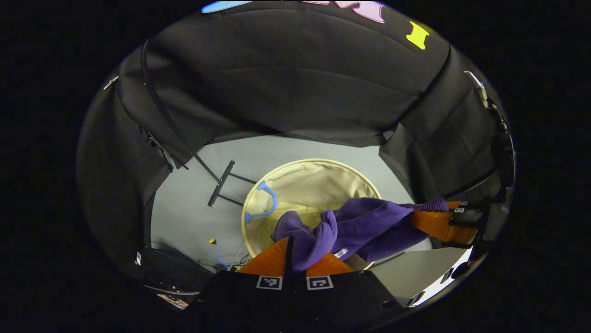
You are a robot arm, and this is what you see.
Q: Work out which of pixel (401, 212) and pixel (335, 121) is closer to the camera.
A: pixel (401, 212)
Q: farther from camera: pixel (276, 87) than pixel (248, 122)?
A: no
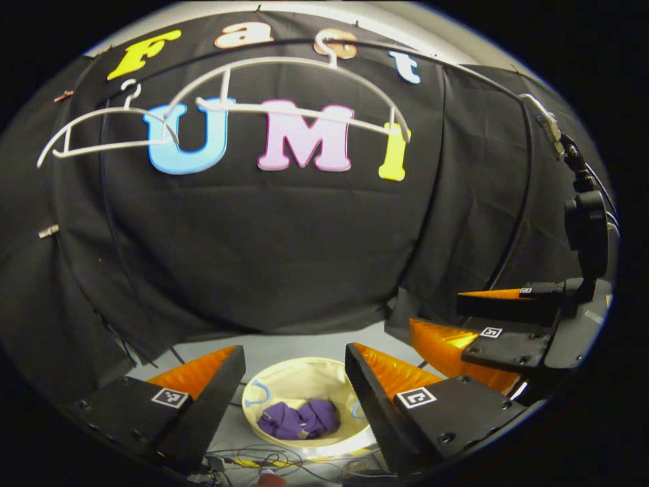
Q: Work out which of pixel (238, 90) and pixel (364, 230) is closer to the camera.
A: pixel (238, 90)
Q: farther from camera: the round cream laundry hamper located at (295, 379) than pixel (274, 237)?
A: no
